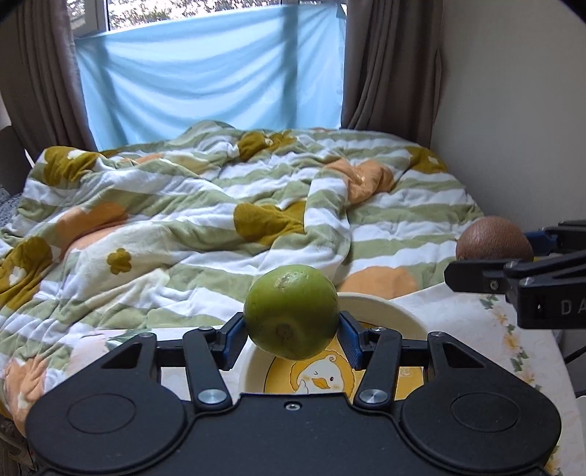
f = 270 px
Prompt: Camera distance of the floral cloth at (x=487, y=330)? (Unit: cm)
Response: 27.0

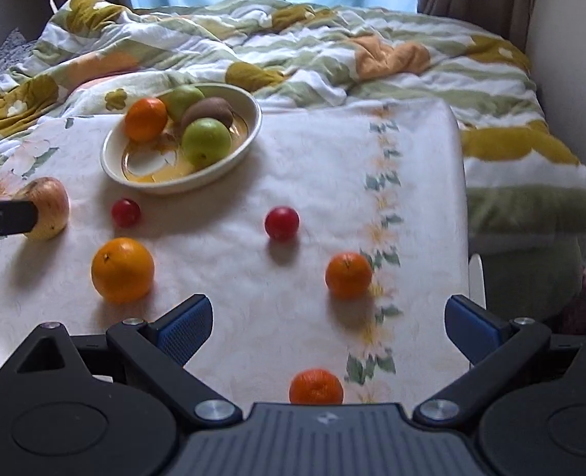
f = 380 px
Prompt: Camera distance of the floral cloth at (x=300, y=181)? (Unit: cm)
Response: 38.7

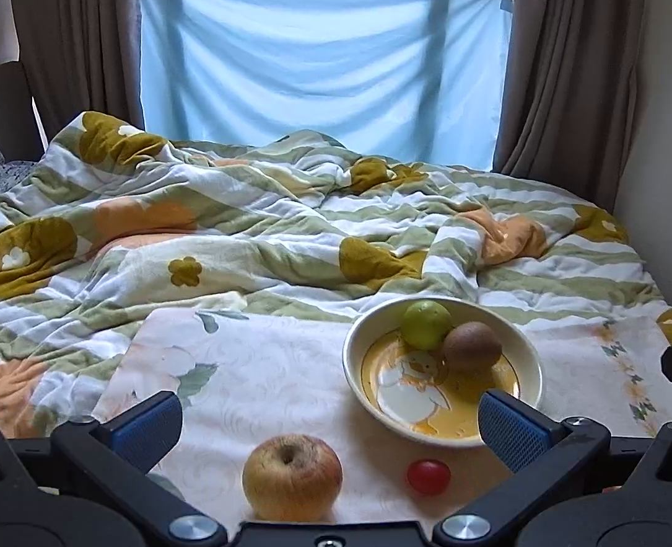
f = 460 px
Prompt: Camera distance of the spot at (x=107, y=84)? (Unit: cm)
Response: 132.1

